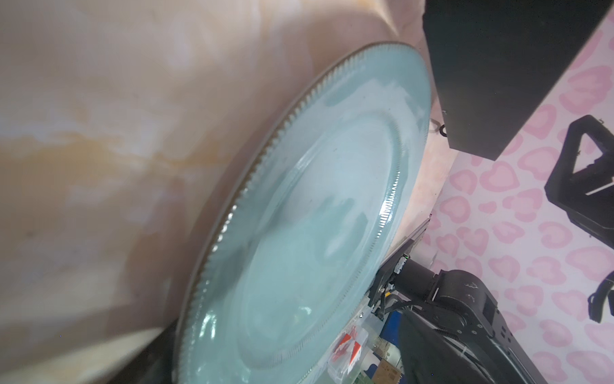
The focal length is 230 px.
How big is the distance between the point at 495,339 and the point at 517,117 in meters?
0.338

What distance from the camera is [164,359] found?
0.068m

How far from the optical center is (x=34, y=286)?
0.050 meters

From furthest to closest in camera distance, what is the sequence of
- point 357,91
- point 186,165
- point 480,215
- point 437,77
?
point 480,215 → point 437,77 → point 357,91 → point 186,165

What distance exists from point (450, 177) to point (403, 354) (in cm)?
68.5

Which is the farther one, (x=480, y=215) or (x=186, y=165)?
(x=480, y=215)

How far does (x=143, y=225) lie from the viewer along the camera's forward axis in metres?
0.064

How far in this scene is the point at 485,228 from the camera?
633 millimetres

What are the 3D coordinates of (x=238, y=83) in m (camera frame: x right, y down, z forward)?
(-0.021, -0.031, 0.069)

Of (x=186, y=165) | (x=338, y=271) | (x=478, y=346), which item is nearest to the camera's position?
(x=186, y=165)

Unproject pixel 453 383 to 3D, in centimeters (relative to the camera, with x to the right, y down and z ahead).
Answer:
(4.0, 4.9, 6.4)

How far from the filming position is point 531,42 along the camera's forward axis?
0.293 ft

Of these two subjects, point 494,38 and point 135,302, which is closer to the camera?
point 135,302

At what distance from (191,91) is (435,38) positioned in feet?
0.359

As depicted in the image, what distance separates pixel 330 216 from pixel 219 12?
0.103 m

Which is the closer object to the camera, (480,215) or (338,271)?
(338,271)

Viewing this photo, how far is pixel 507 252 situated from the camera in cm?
61.2

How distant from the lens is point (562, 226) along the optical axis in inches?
21.73

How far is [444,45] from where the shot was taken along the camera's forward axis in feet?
0.358

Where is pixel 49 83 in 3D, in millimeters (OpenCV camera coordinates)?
(-49, -19, 41)

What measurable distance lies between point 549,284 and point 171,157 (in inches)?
32.66

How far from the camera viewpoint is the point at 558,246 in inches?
22.03

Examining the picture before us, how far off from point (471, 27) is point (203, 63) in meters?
0.103
